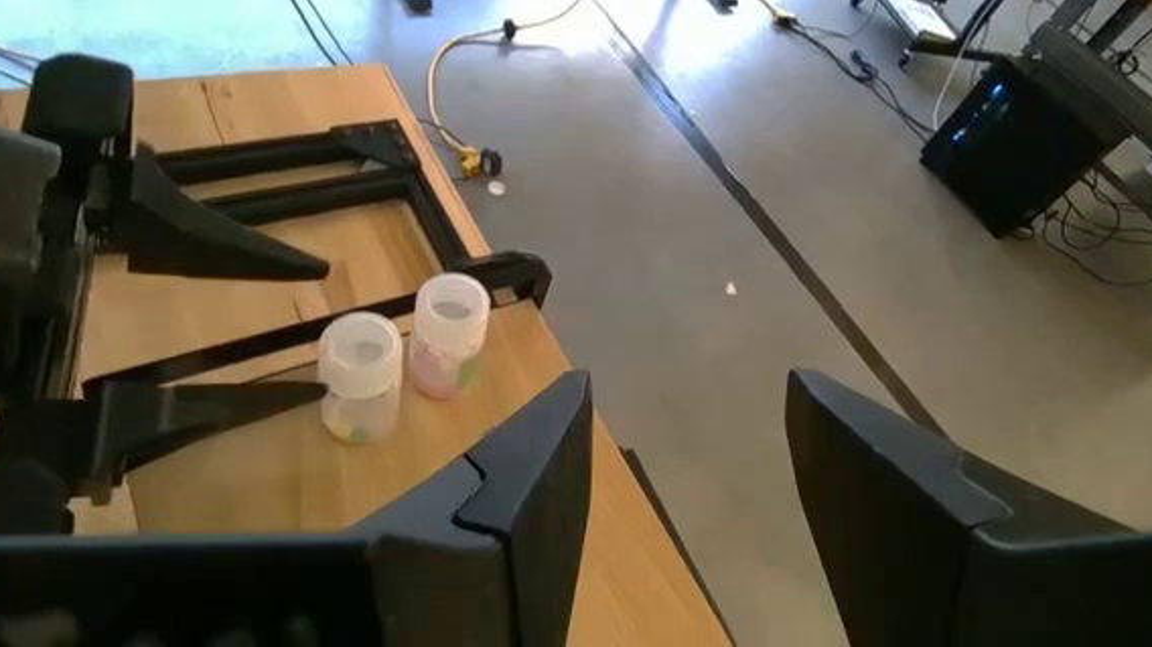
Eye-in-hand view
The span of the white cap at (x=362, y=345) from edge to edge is 3.3 cm.
